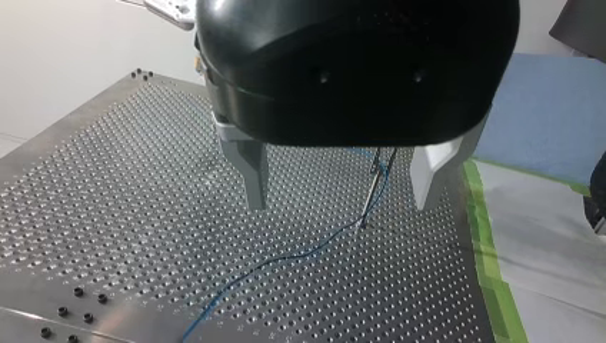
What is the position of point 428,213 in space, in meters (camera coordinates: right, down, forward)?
(0.224, 0.054, 0.813)

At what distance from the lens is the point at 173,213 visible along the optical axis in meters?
0.671

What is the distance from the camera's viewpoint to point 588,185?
3.569ft

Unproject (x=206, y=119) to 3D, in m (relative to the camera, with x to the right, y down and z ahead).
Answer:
(-0.220, -0.142, 0.941)

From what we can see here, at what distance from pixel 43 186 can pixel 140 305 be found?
11.08 inches

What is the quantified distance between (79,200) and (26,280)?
161mm

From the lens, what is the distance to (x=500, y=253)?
761mm

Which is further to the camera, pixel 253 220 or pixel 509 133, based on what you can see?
pixel 509 133

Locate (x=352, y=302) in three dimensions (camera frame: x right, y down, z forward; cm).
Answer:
(6.1, 16.1, 59.8)

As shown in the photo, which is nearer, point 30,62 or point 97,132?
point 97,132

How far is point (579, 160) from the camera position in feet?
3.794

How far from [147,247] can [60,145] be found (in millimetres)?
304

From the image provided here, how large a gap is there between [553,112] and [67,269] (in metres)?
1.266

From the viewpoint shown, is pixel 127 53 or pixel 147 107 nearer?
pixel 147 107

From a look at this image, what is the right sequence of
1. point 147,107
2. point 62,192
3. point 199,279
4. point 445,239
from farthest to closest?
point 147,107
point 445,239
point 62,192
point 199,279

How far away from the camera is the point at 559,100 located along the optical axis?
126.7 centimetres

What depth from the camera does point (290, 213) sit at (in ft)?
2.395

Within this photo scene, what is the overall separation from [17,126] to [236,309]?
5.583ft

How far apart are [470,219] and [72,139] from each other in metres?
0.747

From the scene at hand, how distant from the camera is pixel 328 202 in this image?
0.781 meters

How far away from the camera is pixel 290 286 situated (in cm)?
59.8

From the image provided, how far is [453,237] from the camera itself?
0.767m

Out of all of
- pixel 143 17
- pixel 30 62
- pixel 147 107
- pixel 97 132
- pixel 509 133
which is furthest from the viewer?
pixel 30 62
